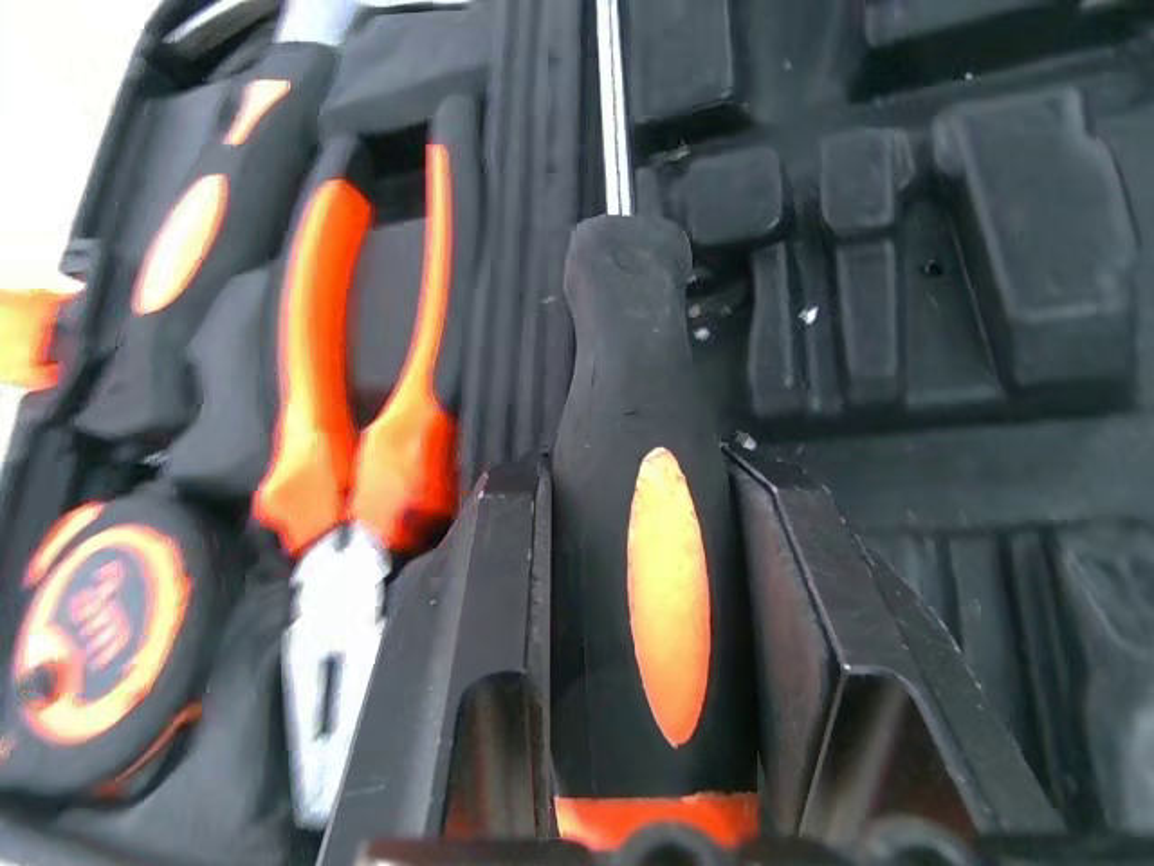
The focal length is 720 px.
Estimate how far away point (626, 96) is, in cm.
15.0
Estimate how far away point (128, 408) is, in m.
0.169
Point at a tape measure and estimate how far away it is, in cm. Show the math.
Position in the image: (101, 614)
Edges: (88, 795), (141, 489)
Size in pixels = sqrt((141 - 88)^2 + (795 - 489)^2) = 311 px
Actual size: about 6.3 cm
Distance from the camera = focal length * actual size / size in pixels = 720 * 6.3 / 311 = 14.6 cm
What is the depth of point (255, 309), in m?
0.164
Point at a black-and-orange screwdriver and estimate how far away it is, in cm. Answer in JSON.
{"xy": [666, 576], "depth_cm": 7.4}
